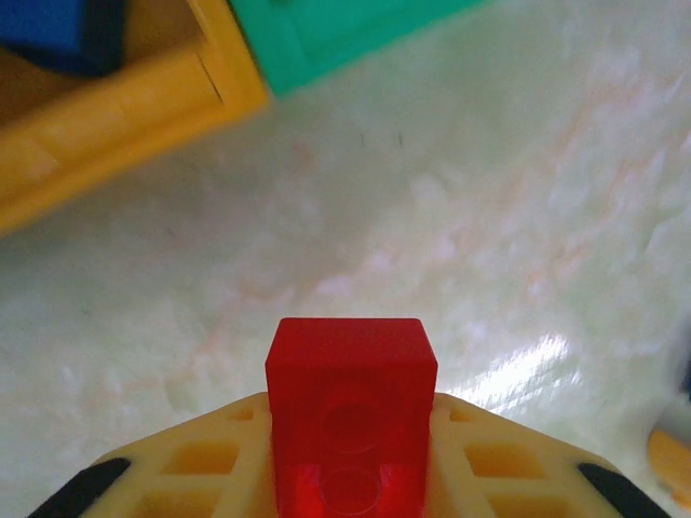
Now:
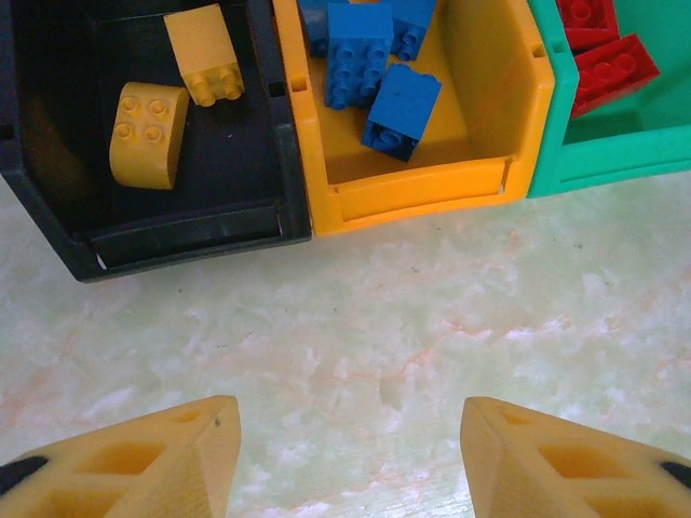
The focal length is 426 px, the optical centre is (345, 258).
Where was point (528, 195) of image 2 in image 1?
[275, 90]
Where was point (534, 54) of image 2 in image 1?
out of view
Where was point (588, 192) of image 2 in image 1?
[404, 53]
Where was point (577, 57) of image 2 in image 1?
out of view
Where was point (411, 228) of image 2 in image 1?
[155, 176]
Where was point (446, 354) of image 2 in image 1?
[241, 333]
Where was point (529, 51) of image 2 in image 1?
out of view
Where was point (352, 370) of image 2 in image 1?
[126, 380]
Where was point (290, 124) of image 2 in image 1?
out of view
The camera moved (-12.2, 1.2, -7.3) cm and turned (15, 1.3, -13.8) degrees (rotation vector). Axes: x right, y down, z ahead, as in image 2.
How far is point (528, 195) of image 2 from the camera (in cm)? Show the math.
In image 1: (275, 90)
Lens distortion: small
Corrected for the turn = (275, 90) rotated by (-15, -1.3, 13.8) degrees = (297, 196)
Parallax in x = 297 − 528 = -231 px
Pixels from centre = 297 − 345 = -48 px
Depth = (focal length × move right − pixels from centre × move ahead) / parallax = (426 × (-12.2) − (-48) × (-7.3)) / (-231) = (-5197.2 − 350.4) / (-231) = -5547.6 / (-231) = 24.0 cm
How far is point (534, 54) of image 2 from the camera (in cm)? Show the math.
In image 1: out of view, so can't triangulate
Estimated depth ≈ 20.2 cm
